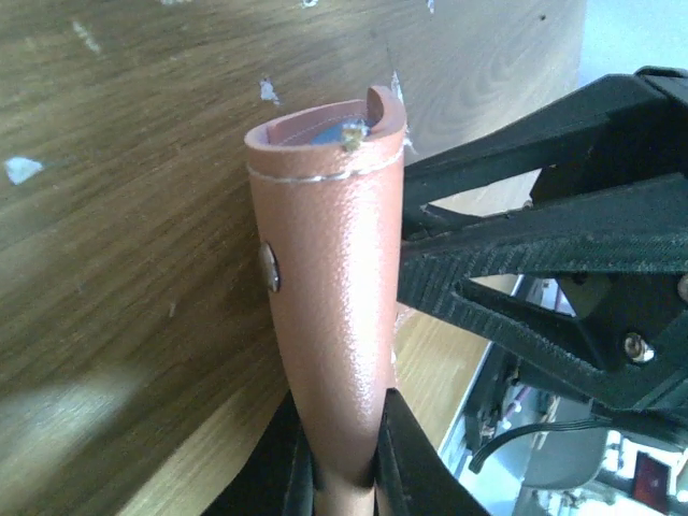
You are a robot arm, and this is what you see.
Prompt: How far does the point at (146, 46) lie from the point of view of this shot? Answer in mm. Roughly is fine.
Response: 67

Prompt: Estimate the true distance between the point at (146, 46) and the point at (576, 19). Answer in mm. Roughly is fine.
Response: 422

Prompt: Please compute the straight-line distance between the point at (659, 303) and the point at (120, 223). Answer in mm. Roughly is fine.
Response: 115

Prompt: Which object, the point at (576, 19) or the point at (659, 303), has more distance to the camera?
Response: point at (576, 19)

